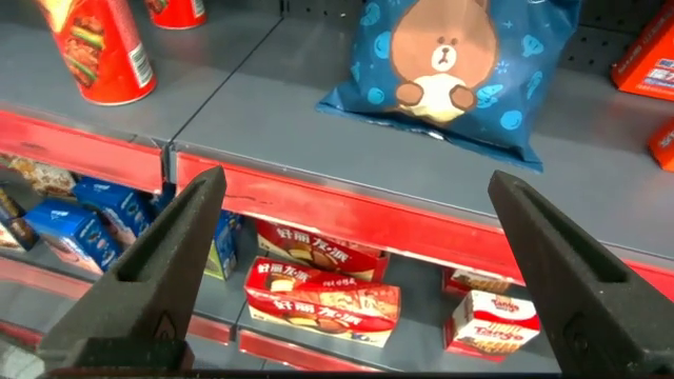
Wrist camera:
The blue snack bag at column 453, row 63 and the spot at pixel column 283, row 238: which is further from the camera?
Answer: the spot at pixel column 283, row 238
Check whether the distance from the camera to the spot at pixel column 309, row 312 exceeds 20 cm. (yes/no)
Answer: yes
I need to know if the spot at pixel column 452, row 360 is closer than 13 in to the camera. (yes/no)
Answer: no
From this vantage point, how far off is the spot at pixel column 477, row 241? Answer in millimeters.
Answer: 250 mm
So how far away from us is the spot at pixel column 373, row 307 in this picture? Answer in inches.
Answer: 18.8 in
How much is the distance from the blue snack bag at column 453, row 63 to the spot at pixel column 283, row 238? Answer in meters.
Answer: 0.375 m
